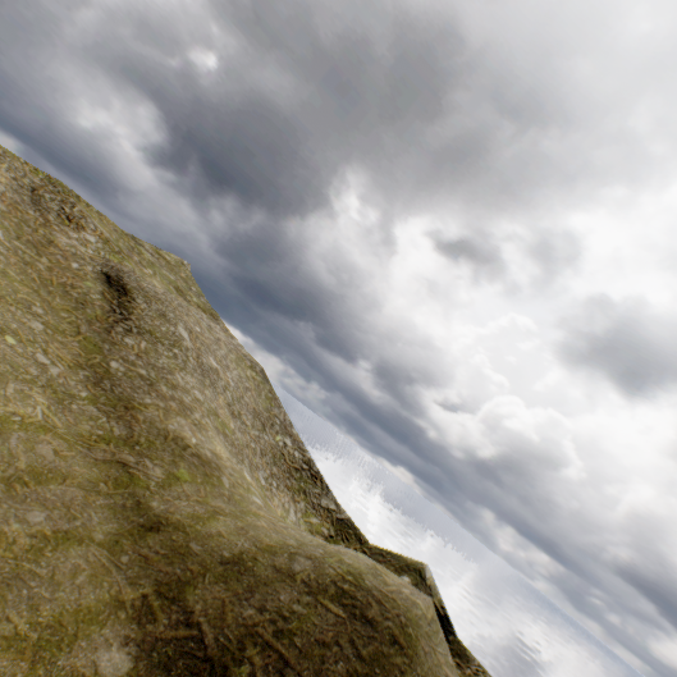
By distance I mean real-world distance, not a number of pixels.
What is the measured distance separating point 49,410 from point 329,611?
15365 mm

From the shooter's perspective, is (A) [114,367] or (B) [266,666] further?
(A) [114,367]

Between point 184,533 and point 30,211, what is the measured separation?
31.3 meters

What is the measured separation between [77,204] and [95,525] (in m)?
39.6

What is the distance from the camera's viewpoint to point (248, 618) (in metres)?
14.6

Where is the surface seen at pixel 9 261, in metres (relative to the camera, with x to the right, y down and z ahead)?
(-21.18, -4.93, 25.16)

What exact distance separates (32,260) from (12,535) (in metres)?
22.4

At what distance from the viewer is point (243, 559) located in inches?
673

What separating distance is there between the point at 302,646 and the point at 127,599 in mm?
6128

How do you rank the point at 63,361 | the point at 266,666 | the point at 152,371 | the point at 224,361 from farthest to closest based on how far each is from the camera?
the point at 224,361 > the point at 152,371 > the point at 63,361 > the point at 266,666

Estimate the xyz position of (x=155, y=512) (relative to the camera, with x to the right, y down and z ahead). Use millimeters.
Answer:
(-8122, 7640, 17928)

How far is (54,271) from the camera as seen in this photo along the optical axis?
97.2ft

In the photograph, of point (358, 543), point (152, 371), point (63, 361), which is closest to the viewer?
point (63, 361)

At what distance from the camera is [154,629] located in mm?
13185

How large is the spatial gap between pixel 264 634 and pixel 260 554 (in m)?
3.59

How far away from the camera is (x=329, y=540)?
1538 inches

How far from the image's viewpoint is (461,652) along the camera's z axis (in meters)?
34.3

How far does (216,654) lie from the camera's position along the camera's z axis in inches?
522

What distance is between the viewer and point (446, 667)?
56.9ft

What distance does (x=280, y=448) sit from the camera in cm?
4496

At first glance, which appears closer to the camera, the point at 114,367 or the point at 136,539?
the point at 136,539

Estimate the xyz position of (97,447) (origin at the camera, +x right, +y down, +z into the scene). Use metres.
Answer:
(-11.83, 5.30, 19.68)

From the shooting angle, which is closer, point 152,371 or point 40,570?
point 40,570
